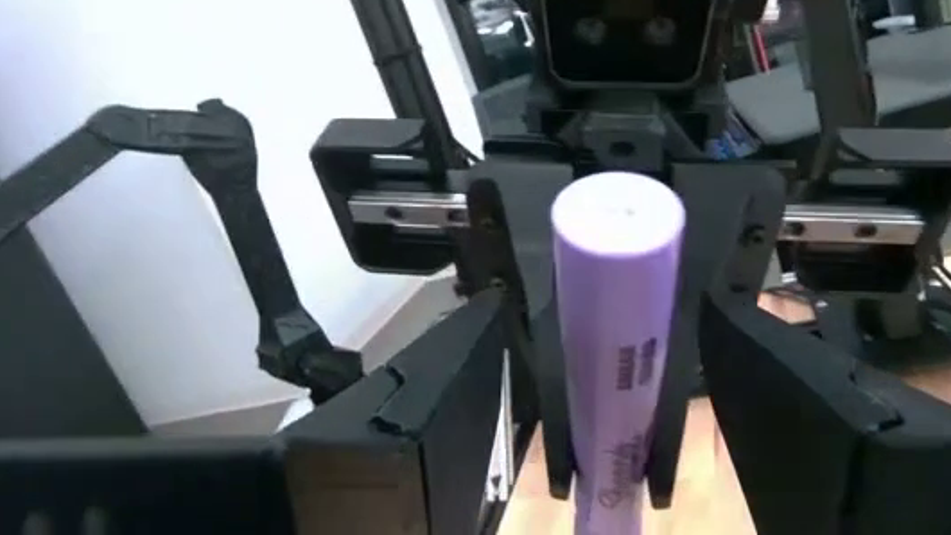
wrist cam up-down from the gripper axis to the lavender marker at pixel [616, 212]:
2.6cm up
